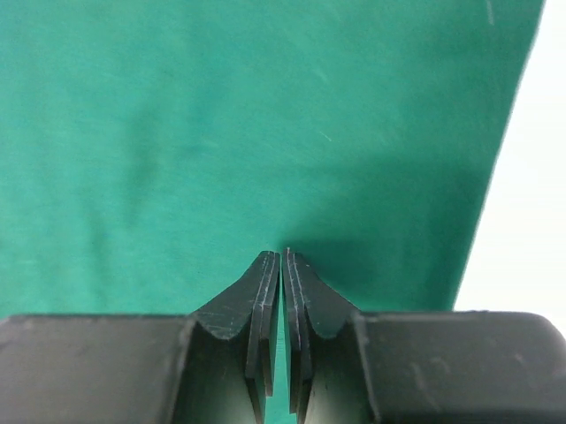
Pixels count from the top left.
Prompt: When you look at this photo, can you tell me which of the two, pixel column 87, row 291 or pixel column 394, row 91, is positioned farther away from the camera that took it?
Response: Pixel column 87, row 291

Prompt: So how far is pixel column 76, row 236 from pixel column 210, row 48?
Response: 6.3 inches

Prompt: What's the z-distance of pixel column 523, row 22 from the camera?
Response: 3.7 inches

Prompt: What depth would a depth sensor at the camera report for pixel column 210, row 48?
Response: 5.3 inches

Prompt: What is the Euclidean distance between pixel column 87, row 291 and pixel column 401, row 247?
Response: 8.7 inches

